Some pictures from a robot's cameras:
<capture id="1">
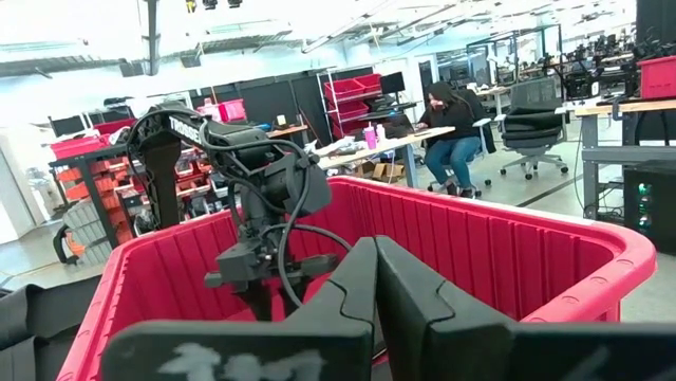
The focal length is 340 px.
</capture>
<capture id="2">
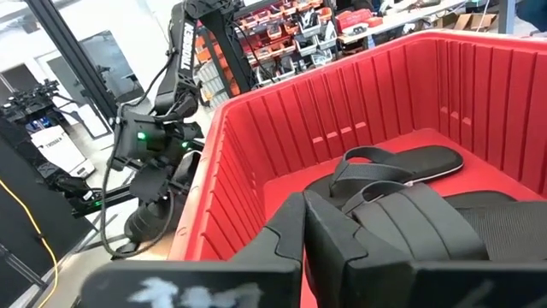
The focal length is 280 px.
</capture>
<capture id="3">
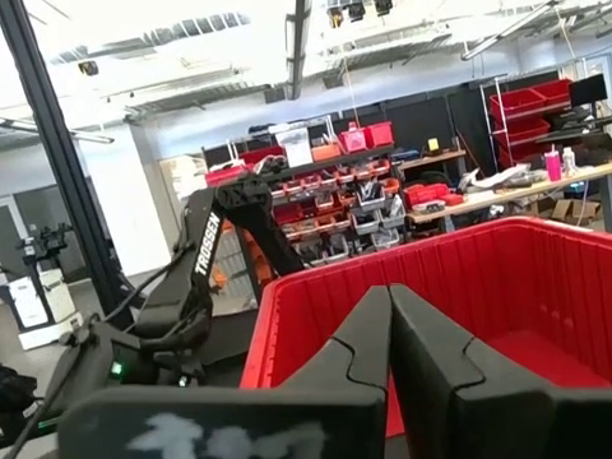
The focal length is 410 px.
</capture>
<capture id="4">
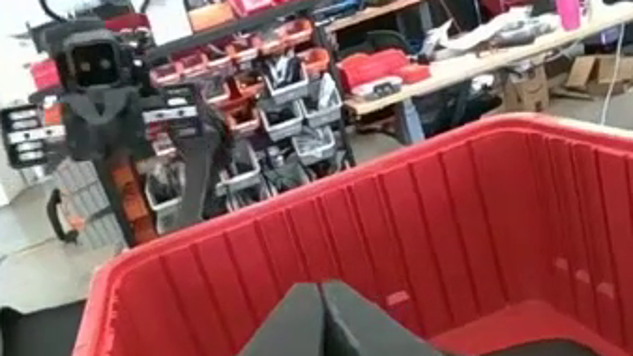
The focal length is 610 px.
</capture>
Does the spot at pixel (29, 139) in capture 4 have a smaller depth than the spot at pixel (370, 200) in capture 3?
Yes.
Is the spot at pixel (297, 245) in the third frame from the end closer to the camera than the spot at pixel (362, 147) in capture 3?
Yes.
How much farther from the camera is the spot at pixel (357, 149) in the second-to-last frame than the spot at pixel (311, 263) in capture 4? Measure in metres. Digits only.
1.81
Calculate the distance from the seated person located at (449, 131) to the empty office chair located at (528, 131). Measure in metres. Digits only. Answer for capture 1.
0.93
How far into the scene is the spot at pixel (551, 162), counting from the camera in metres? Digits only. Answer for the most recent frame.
0.56
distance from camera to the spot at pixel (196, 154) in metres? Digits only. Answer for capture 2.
0.59
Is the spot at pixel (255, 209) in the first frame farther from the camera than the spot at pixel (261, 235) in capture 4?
No.
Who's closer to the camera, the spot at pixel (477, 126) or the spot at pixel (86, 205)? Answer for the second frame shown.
spot at pixel (477, 126)
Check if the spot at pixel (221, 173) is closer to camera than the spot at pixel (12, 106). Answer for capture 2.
Yes.
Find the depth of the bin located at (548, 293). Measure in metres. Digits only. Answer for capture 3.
0.59
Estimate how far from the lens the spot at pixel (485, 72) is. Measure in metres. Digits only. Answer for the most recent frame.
2.47
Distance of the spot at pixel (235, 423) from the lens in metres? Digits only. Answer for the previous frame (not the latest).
0.04
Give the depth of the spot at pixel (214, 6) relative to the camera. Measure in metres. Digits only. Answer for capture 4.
2.30
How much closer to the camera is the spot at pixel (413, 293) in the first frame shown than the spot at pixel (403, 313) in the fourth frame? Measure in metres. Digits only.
0.56
